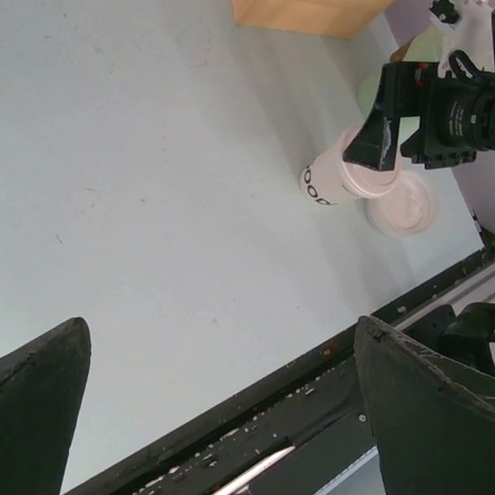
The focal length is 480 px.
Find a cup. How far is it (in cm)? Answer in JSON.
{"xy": [337, 183], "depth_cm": 57.6}
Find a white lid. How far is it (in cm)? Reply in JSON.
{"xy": [403, 211], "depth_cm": 68.2}
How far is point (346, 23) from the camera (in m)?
0.702
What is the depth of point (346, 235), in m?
0.672
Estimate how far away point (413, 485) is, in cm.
10.4
